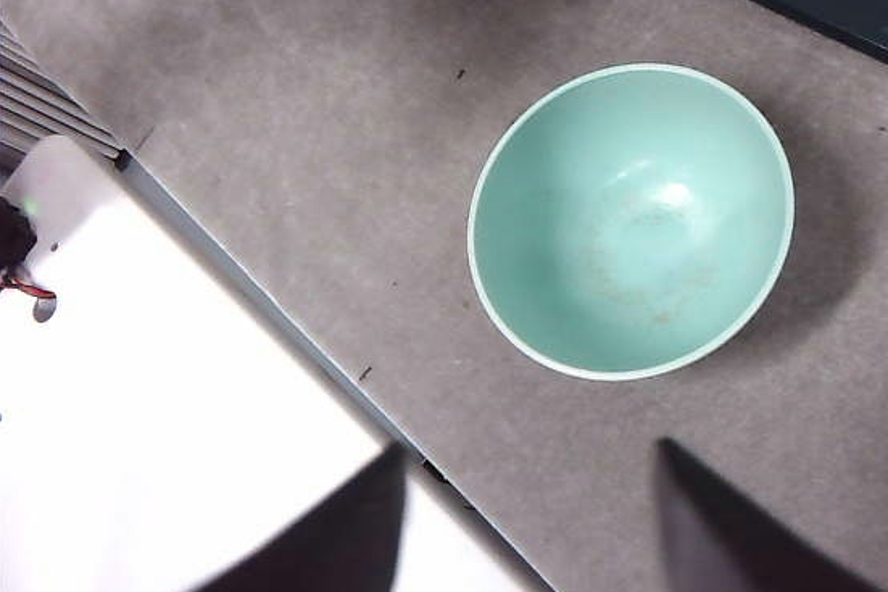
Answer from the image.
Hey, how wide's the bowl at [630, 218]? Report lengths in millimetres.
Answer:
It's about 121 mm across.
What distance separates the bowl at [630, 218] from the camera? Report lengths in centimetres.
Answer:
Close to 31.5 cm.
